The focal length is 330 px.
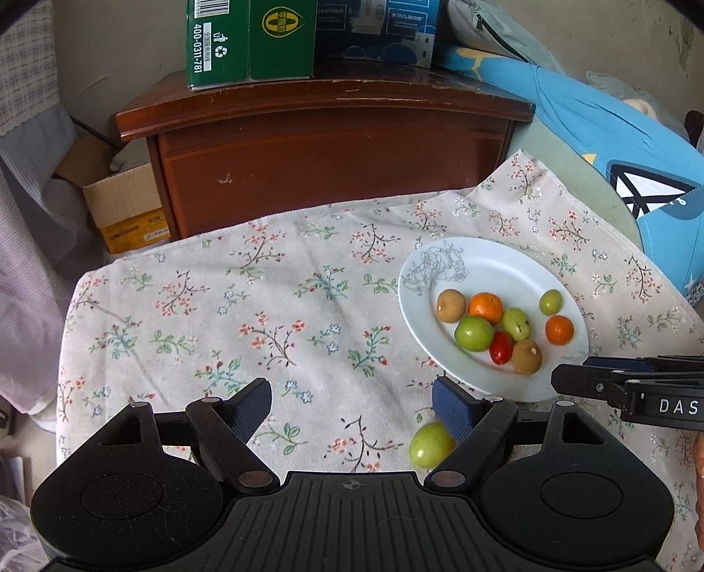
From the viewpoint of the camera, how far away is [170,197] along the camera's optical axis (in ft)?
0.96

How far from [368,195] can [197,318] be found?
24.4cm

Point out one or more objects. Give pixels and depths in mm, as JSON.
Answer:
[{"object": "flowered cloth", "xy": [263, 316], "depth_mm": 275}]

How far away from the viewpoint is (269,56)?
8.52 inches

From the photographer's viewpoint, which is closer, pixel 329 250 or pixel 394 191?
pixel 329 250

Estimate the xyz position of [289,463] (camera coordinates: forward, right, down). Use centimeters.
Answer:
(19.5, -4.1, 10.4)

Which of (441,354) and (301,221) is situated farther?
(301,221)

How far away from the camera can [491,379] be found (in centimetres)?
23.5

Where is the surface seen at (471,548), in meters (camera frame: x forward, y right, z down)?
(0.040, 0.020, 0.040)

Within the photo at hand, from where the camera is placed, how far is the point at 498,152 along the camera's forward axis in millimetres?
399

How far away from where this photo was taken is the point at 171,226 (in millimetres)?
318

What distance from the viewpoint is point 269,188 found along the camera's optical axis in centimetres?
32.8

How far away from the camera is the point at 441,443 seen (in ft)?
0.62

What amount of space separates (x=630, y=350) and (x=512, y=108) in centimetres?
33.1

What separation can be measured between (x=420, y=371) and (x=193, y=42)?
337mm

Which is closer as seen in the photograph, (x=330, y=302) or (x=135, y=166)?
(x=330, y=302)

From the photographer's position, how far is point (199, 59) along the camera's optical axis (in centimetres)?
19.9

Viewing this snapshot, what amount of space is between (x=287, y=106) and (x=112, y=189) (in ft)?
0.95
